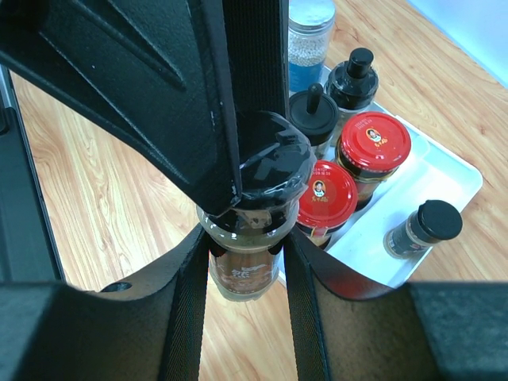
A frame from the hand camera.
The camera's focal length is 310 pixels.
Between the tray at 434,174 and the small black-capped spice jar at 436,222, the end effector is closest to the small black-capped spice jar.
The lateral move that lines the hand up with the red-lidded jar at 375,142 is twelve centimetres to the right.
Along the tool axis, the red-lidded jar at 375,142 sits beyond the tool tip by fourteen centimetres.
